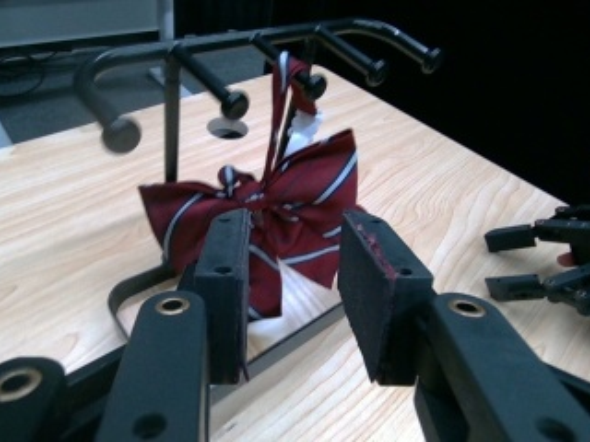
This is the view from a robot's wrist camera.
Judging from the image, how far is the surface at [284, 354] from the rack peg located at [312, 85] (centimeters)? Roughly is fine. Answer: Approx. 19 cm.
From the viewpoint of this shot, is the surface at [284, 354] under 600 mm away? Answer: Yes.
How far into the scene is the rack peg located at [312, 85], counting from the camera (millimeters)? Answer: Approx. 178 mm.
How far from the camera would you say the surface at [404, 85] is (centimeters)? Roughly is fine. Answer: Approx. 109 cm.
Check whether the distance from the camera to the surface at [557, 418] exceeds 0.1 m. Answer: No.
